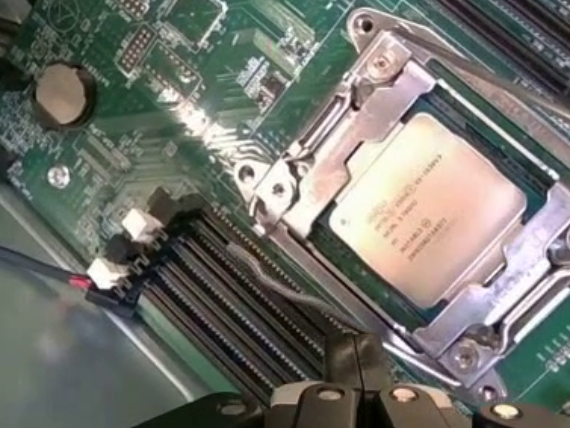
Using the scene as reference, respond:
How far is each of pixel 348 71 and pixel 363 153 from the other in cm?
2.3

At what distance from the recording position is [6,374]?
15.8 cm

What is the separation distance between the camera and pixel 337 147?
0.16 metres

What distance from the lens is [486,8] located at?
151 millimetres

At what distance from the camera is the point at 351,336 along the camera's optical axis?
0.476 ft

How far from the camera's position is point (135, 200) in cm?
19.7

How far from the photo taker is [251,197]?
17.9 cm

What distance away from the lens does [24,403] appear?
0.15 meters

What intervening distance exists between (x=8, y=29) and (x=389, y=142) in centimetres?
14.8

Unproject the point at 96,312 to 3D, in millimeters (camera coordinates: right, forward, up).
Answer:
(-60, 194, -31)

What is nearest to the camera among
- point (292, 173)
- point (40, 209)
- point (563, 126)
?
point (563, 126)

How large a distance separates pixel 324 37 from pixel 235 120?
0.04m

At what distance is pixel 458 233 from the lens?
156 mm

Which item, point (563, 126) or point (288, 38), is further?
point (288, 38)

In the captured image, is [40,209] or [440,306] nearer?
[440,306]

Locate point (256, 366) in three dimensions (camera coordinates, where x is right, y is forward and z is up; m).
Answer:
(-0.009, 0.187, -0.047)

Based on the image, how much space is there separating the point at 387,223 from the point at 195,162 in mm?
64

